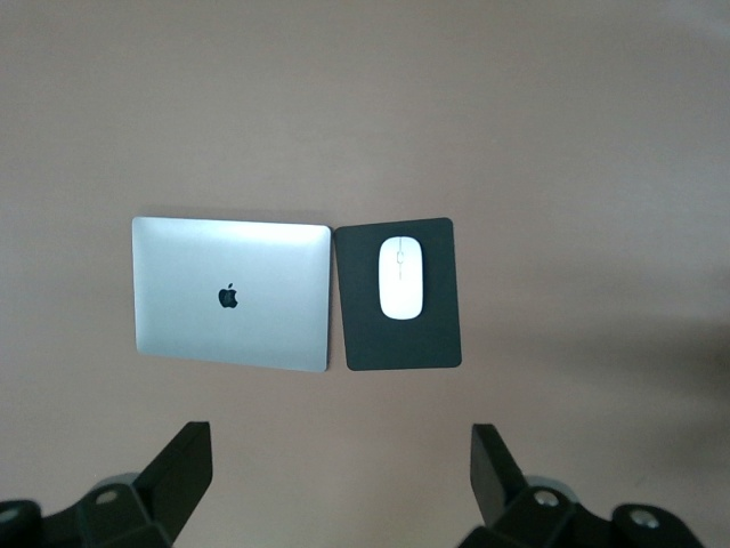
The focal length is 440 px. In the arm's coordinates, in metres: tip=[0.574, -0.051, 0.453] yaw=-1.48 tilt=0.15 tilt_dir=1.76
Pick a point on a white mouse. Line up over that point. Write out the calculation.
White mouse: pixel (402, 257)
Spot straight below the gripper: (409, 291)
Gap right in the picture ≈ -0.010 m
Gap up in the picture ≈ 0.045 m
Picture right, in the arm's axes = (cos(yaw), sin(yaw)) = (cos(-1.48), sin(-1.48)) = (0.091, -0.996)
Picture up, in the arm's axes = (-sin(yaw), cos(yaw)) = (0.996, 0.091)
Move = gap right · picture right + gap up · picture up = -0.010 · (0.091, -0.996) + 0.045 · (0.996, 0.091) = (0.044, 0.014) m
Target = tip + move = (0.574, -0.051) + (0.044, 0.014) = (0.618, -0.037) m
Length of the move = √(0.044² + 0.014²) = 0.046 m
Lined up already (within 0.02 m)? 0.046 ≥ 0.02, so no
